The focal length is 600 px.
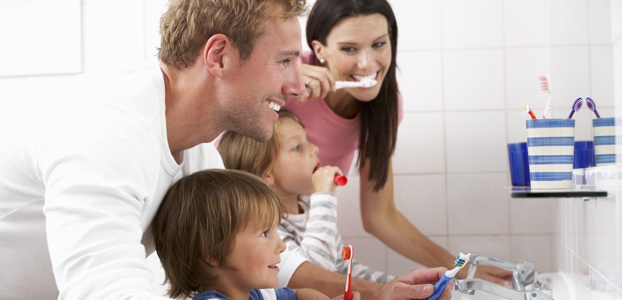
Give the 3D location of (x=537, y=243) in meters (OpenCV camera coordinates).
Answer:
(0.80, 0.33, 2.13)

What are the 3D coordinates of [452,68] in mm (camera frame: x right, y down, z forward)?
(500, -289, 2125)

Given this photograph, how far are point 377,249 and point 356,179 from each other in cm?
27

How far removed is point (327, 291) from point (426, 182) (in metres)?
1.03

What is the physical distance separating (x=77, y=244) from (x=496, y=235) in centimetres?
170

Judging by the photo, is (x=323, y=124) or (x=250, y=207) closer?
(x=250, y=207)

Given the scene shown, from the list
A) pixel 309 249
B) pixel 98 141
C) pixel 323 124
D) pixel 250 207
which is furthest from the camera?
pixel 323 124

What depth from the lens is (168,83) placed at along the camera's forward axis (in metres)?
1.14

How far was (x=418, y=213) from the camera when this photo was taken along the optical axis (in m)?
2.18

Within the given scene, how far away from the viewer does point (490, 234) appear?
2.16m

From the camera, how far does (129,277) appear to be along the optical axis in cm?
78

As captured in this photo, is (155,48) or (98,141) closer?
(98,141)

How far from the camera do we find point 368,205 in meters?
2.03

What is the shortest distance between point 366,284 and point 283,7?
57 cm

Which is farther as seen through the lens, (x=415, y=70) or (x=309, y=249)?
(x=415, y=70)

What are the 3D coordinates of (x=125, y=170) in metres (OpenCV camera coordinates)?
(-0.27, 0.03, 0.87)

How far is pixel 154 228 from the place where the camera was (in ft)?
3.58

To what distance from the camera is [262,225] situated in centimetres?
105

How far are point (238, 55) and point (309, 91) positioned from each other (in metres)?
0.56

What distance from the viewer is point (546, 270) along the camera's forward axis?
2.13 metres

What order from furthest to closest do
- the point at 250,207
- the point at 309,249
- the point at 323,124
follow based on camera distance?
the point at 323,124, the point at 309,249, the point at 250,207

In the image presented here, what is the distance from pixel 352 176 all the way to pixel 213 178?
1.19 m

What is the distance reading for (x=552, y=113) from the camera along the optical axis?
1417 mm
